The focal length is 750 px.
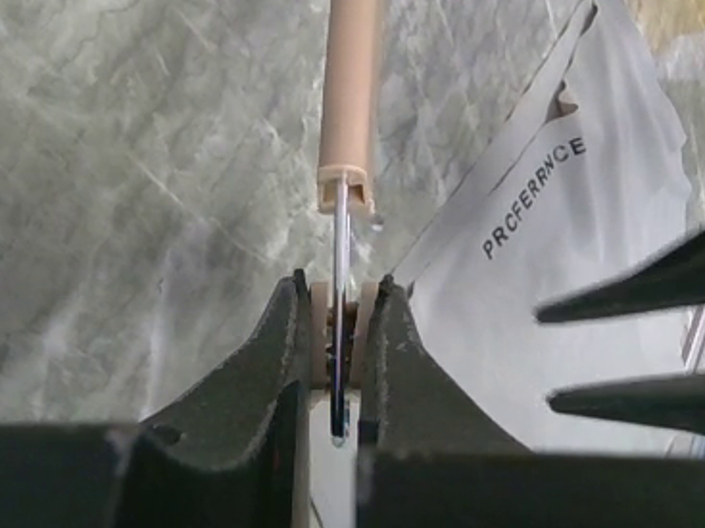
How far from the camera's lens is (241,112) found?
21.4cm

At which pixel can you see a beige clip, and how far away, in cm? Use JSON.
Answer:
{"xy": [340, 321], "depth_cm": 12.3}

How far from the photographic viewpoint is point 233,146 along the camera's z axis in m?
0.213

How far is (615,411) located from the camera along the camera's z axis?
0.203 m

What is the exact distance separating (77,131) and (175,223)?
0.035 meters

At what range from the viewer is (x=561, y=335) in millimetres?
344

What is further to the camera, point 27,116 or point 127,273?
point 127,273

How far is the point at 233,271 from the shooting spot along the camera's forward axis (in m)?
0.217

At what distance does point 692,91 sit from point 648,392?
307mm

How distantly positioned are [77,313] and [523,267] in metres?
0.193

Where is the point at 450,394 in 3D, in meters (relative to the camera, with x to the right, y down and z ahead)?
(0.012, 0.015, 0.091)

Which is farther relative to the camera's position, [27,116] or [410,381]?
[27,116]

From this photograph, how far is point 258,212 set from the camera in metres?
0.221

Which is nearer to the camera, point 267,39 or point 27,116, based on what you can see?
point 27,116

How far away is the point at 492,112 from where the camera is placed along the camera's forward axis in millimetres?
298

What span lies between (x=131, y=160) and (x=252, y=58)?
49mm

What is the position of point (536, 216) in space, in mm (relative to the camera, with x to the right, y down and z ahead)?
(80, -21, 323)

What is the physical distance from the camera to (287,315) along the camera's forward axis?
0.120 meters
